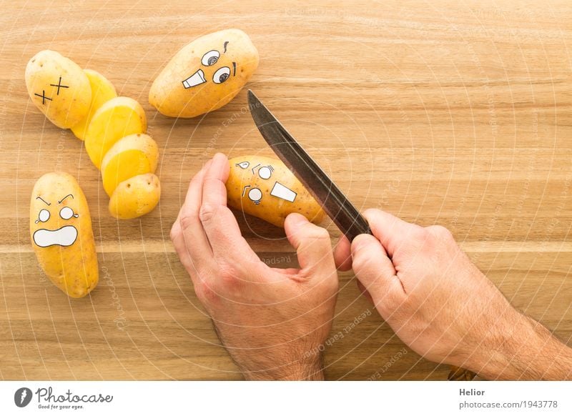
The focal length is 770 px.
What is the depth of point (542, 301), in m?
0.596
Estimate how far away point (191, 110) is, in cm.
57.3
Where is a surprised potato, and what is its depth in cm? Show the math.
Pixel: (204, 74)
Opposite edges: (156, 107), (252, 43)
Size in pixels = √((252 - 156)² + (107 - 43)²) = 115 px
True size ≈ 8.4 cm
Distance = focal length × true size / size in pixels = 770 × 8.4 / 115 = 56.2 cm
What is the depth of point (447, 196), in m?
0.597
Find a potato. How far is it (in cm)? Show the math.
Pixel: (63, 234)
Opposite edges: (48, 174), (79, 296)
Size in pixels = √((79 - 48)² + (296 - 174)²) = 126 px
True size ≈ 9.2 cm
Distance = focal length × true size / size in pixels = 770 × 9.2 / 126 = 56.2 cm
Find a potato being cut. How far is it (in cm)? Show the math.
Pixel: (269, 191)
Opposite edges: (230, 172), (323, 216)
Size in pixels = √((323 - 230)² + (216 - 172)²) = 103 px
True size ≈ 7.5 cm
Distance = focal length × true size / size in pixels = 770 × 7.5 / 103 = 56.1 cm
